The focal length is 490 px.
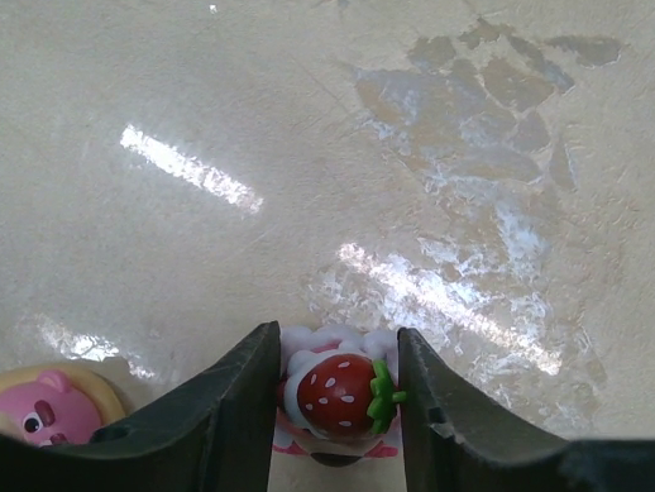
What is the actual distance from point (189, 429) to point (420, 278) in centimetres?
12.6

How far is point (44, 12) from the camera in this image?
20.1 centimetres

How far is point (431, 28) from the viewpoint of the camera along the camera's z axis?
0.670 feet

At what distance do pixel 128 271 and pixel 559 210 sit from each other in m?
0.170

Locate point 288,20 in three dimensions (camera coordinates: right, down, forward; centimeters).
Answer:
(-1.5, -9.1, 20.3)

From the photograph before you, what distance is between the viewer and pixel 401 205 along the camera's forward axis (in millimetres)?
193

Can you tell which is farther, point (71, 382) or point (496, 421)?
point (71, 382)

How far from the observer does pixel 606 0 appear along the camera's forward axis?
208 millimetres

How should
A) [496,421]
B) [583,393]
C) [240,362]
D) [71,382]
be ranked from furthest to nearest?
1. [583,393]
2. [71,382]
3. [240,362]
4. [496,421]

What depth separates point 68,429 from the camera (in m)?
0.150

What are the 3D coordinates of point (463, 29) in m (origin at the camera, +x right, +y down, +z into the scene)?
(0.057, -0.090, 0.204)

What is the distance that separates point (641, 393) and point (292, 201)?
6.23 inches

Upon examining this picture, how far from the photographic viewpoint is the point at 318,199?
19.3 cm

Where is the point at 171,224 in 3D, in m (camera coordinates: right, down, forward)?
(-0.058, -0.008, 0.191)

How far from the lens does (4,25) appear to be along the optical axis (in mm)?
200

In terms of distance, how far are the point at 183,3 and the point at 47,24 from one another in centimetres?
5.2

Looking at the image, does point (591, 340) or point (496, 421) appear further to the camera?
point (591, 340)

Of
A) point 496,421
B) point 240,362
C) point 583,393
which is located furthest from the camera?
point 583,393

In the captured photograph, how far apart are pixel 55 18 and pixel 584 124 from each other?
0.708 feet

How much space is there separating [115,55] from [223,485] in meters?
0.176

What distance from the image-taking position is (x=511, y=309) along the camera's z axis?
0.618ft

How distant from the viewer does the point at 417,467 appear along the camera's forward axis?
0.286ft
